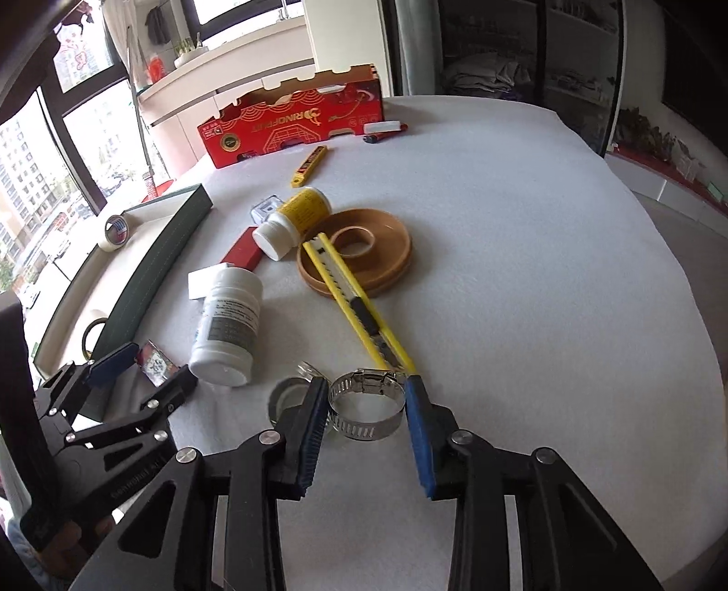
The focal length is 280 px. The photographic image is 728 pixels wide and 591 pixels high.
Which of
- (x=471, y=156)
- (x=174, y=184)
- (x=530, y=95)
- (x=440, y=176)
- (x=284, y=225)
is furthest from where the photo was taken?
(x=530, y=95)

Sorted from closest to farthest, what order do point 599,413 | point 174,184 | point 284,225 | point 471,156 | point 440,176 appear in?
1. point 599,413
2. point 284,225
3. point 440,176
4. point 471,156
5. point 174,184

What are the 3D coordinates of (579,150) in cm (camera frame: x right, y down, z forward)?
(34.2, -24.0, 30.8)

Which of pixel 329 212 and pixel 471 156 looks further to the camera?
pixel 471 156

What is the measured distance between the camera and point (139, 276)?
207mm

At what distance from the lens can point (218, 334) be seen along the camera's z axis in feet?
0.454

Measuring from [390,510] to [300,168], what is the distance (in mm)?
338

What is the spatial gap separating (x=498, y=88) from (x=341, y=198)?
0.975 m

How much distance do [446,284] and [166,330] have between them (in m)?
0.226

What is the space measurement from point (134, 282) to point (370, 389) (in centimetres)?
24.0

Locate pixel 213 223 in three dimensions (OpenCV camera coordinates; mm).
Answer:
(-172, -84, 282)

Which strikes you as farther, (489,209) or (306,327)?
(489,209)

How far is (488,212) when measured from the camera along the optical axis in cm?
22.5

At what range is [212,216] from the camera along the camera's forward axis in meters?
0.293

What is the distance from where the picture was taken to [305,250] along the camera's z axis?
0.665 feet

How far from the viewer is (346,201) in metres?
0.259

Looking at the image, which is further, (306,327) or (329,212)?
(329,212)

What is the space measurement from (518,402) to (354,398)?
0.090m

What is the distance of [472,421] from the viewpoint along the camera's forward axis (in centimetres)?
12.7

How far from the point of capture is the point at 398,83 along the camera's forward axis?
0.795 meters

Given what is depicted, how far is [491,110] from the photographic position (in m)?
0.410

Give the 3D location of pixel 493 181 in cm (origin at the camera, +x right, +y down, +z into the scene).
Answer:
(13.4, -12.1, 25.6)

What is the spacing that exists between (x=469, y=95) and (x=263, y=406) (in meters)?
1.138
